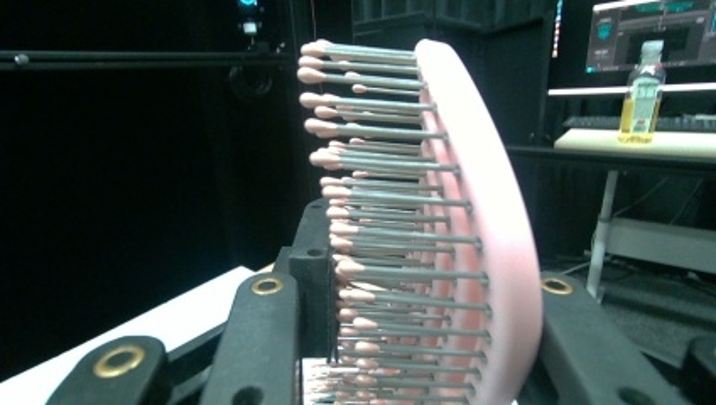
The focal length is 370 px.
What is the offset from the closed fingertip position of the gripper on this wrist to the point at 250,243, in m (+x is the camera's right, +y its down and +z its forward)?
(-0.419, 0.147, 1.310)

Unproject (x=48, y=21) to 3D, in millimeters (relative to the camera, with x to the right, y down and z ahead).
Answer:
(-718, -426, 849)

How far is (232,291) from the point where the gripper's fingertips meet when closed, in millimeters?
476

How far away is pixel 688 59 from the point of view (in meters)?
1.10

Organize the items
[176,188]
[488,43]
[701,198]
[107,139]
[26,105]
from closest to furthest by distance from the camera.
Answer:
[26,105] → [107,139] → [176,188] → [701,198] → [488,43]

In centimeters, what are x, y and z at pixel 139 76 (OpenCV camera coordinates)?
(-60.7, -35.5, 101.7)

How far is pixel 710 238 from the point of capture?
120.7cm

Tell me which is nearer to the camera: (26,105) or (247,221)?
(26,105)

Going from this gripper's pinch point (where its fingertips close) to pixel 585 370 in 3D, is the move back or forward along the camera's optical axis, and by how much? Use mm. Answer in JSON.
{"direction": "back", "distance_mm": 60}

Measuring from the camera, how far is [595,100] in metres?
1.36

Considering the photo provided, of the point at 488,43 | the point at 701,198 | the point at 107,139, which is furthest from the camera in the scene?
the point at 488,43

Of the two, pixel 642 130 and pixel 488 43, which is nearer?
pixel 642 130

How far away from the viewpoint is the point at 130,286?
3.662ft

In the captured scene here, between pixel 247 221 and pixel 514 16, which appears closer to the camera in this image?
pixel 247 221

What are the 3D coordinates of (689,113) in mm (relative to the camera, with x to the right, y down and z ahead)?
(1062, -287, 1160)

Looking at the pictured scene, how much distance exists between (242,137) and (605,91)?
1.27m

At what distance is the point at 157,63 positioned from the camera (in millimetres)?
994

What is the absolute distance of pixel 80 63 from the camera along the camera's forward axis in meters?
0.88

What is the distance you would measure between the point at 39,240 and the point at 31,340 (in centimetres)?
26.9

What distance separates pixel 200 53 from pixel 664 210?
69.16 inches

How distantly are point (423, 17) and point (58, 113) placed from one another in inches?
48.27

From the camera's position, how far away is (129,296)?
112.0 centimetres

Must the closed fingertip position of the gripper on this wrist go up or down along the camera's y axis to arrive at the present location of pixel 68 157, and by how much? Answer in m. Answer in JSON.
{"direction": "up", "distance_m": 0.126}

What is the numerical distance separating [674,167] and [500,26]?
98.1 centimetres

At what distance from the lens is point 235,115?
4.184ft

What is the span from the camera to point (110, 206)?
40.45 inches

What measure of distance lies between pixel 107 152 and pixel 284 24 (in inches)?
27.92
